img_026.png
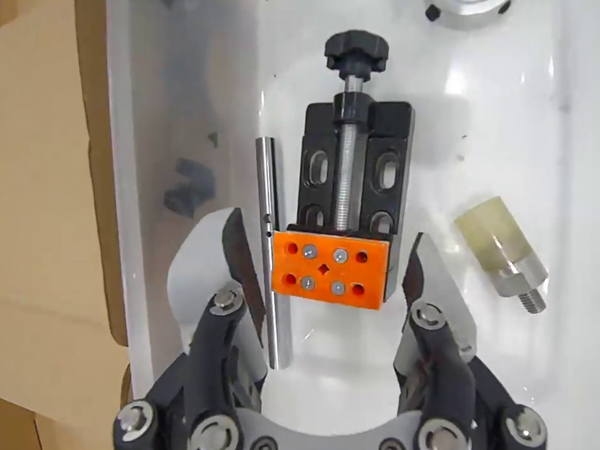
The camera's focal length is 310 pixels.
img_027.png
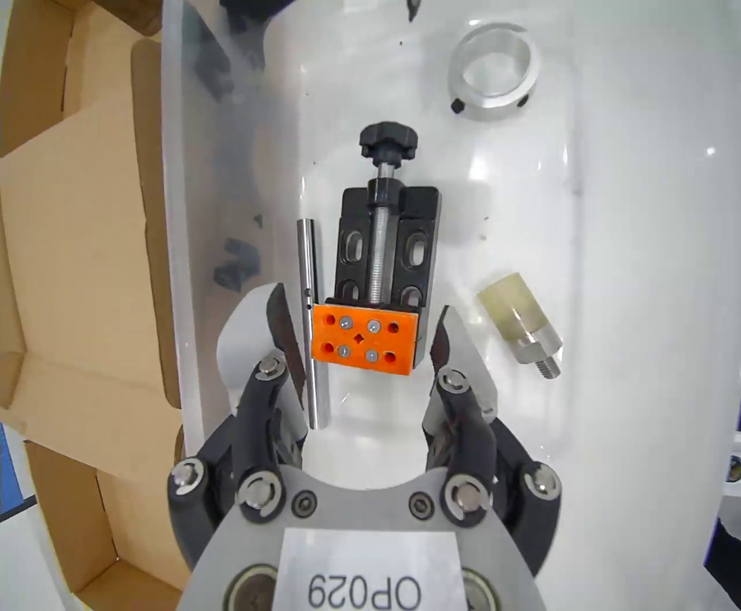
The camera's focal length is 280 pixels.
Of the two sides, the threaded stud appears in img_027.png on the right.
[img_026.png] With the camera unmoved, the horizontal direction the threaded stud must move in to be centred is left.
